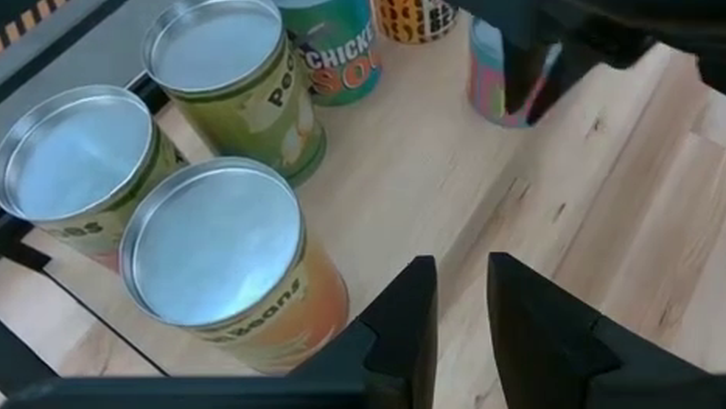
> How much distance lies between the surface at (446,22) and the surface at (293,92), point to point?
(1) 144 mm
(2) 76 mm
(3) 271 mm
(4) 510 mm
(1) 144 mm
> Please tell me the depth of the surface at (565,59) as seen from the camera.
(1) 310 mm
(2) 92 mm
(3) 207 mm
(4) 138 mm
(3) 207 mm
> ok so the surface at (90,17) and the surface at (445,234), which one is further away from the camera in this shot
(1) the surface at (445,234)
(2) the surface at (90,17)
(2) the surface at (90,17)
